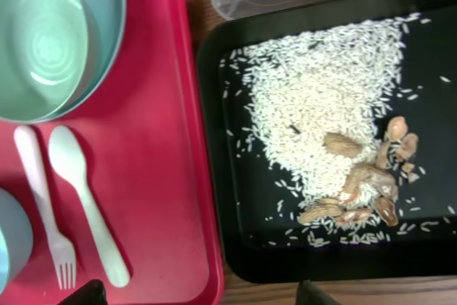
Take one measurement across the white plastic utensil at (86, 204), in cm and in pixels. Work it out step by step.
Physical span ≈ 15.6 cm
Edge pixels: (54, 130), (123, 285)
Span in pixels = √((123 - 54)² + (285 - 130)²) = 170 px
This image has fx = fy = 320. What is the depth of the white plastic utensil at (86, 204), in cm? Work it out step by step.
Depth = focal length · physical span / span in pixels = 320 · 15.6 / 170 = 29.4 cm
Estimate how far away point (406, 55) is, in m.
0.221
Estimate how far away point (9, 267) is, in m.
0.278
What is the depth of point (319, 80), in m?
0.234
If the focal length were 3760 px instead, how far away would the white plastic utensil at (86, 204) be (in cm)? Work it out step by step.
Depth = focal length · physical span / span in pixels = 3760 · 15.6 / 170 = 345.0 cm
